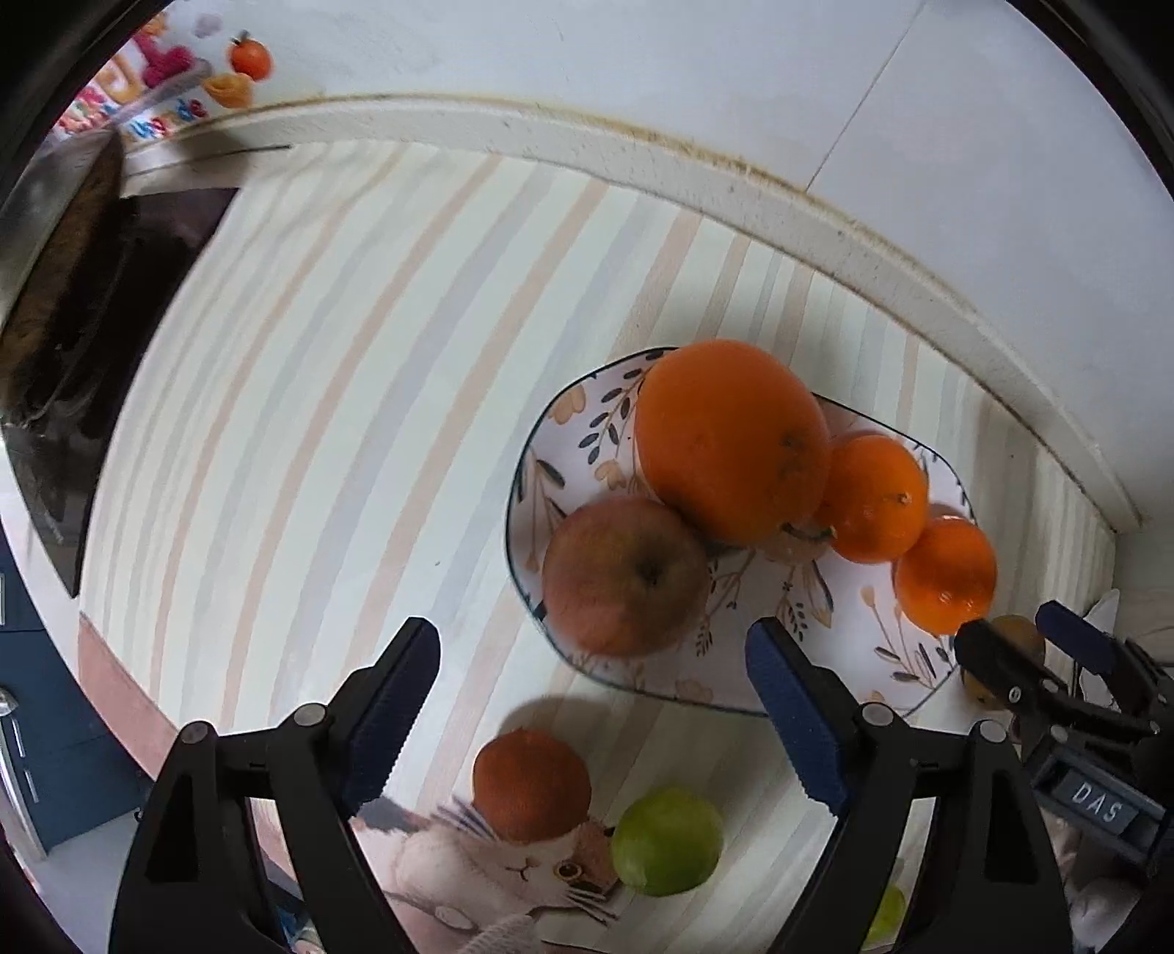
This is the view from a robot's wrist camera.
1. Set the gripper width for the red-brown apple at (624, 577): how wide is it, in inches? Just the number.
2.4
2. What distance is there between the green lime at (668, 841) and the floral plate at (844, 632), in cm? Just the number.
13.9
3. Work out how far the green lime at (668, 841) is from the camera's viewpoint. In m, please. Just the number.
0.153
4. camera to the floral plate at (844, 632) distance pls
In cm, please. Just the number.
20.6
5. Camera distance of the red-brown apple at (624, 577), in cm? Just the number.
14.4
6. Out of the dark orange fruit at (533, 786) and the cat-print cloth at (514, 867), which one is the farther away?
cat-print cloth
